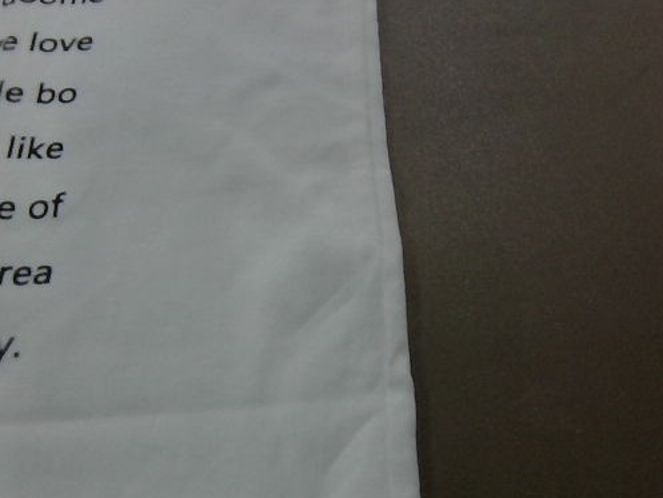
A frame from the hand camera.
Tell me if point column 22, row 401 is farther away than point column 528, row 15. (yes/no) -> no
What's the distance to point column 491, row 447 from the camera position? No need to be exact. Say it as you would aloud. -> sixteen centimetres
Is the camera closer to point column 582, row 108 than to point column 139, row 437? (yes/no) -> no
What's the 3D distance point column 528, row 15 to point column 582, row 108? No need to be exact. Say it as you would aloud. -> four centimetres
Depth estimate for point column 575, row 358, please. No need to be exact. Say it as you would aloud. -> seventeen centimetres
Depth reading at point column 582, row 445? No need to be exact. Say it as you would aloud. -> sixteen centimetres
